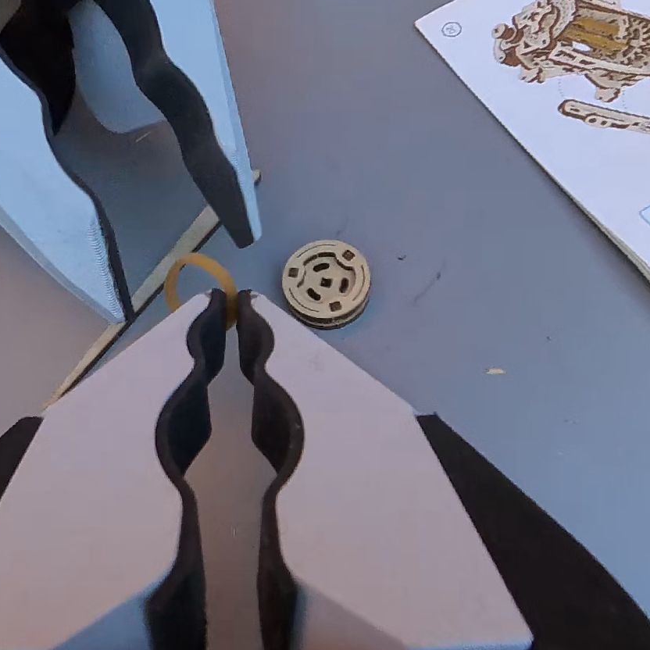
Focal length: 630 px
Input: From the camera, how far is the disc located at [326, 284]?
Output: I'd say 19cm.
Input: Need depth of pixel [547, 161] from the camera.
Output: I'd estimate 21cm.
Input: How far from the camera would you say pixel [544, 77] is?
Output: The depth is 22cm.
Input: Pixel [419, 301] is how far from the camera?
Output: It's about 19cm away.
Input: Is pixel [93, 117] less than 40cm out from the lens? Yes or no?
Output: Yes
